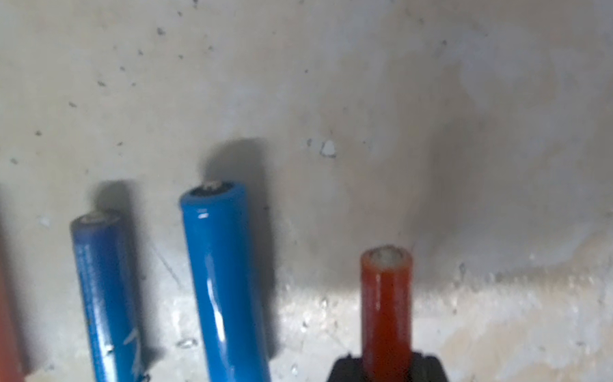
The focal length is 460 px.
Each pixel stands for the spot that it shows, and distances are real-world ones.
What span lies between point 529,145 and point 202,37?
79 millimetres

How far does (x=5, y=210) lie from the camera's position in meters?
0.119

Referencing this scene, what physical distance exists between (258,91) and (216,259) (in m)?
0.035

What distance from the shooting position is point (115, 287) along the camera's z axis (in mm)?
113

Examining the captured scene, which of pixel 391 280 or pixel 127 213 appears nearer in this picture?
pixel 391 280

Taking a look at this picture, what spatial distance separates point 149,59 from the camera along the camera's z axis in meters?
0.105

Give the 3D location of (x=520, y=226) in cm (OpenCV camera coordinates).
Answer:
(5.3, 0.8, 11.0)

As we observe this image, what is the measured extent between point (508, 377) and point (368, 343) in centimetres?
5.8

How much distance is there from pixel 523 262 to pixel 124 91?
10.2 cm

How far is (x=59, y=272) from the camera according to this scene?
4.82 inches

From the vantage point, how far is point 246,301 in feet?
0.357

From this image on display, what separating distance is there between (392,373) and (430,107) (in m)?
0.053

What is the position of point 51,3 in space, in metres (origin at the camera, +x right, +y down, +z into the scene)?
(-0.054, -0.039, 0.103)

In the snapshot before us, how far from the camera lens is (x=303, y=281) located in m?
0.118

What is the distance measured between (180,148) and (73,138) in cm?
2.4

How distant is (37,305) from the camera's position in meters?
0.126

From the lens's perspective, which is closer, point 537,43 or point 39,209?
point 537,43

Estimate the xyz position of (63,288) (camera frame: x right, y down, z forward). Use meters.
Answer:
(-0.057, 0.021, 0.124)

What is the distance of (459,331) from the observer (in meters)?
0.119

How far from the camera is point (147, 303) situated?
0.405 feet
